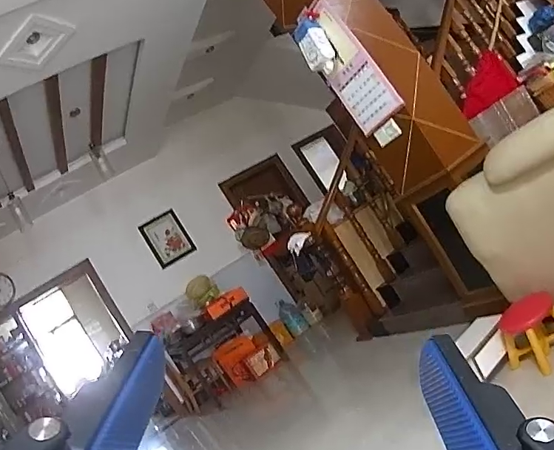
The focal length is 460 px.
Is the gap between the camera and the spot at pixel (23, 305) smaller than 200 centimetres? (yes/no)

no

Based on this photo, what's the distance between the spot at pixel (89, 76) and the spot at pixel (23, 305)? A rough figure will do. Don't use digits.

two hundred seventy-four centimetres

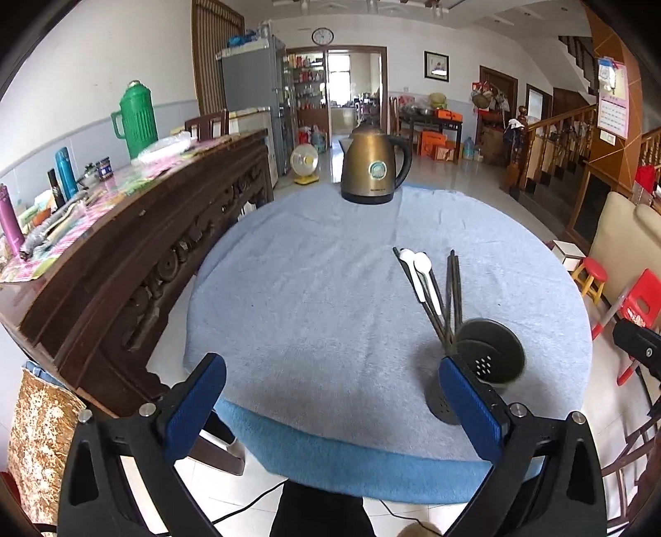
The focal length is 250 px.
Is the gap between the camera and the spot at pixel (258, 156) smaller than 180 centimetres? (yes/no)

yes

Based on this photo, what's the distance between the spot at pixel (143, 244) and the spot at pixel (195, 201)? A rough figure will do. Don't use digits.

eighteen centimetres

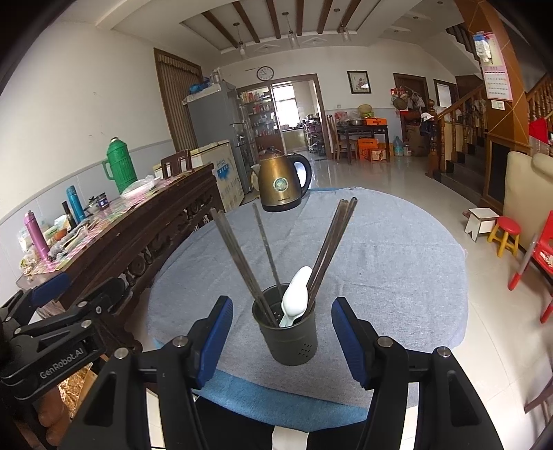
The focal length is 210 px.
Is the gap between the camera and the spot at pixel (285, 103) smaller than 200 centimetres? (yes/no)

no

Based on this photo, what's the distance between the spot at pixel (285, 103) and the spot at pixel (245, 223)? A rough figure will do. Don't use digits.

four hundred forty-six centimetres

